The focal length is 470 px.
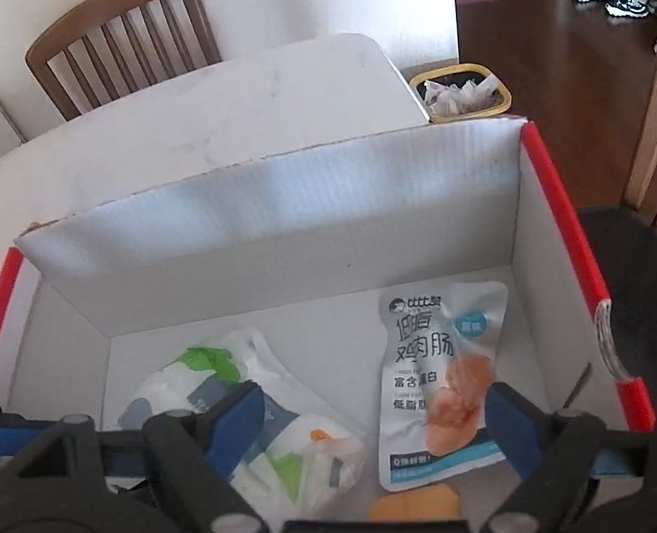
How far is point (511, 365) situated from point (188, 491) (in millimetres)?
202

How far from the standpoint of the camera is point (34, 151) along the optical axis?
51.7 centimetres

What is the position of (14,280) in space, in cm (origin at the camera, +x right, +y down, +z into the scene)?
(-17.4, 0.6, 21.9)

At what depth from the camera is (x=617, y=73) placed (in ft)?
4.952

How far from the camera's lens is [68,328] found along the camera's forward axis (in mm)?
261

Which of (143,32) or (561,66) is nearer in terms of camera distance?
(143,32)

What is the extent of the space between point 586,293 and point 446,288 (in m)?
0.108

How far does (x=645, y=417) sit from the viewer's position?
0.348ft

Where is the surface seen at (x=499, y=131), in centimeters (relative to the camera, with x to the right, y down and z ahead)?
(7.2, -5.8, 18.5)

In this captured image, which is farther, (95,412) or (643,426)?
(95,412)

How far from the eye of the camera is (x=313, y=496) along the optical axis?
181 mm

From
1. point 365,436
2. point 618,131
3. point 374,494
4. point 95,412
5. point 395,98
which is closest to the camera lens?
point 374,494

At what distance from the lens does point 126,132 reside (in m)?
0.467

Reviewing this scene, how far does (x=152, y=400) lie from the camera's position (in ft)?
0.678

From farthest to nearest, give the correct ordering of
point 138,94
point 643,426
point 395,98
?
point 138,94, point 395,98, point 643,426

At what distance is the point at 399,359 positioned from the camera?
0.784 feet

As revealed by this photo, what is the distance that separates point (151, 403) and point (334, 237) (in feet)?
0.401

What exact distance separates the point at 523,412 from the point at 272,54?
482 mm

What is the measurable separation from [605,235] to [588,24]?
1756 mm

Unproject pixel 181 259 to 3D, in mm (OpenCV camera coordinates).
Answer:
(-79, -4, 246)

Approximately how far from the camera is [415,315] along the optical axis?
0.797 feet

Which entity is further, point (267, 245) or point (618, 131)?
point (618, 131)

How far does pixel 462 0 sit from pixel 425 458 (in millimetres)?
2383
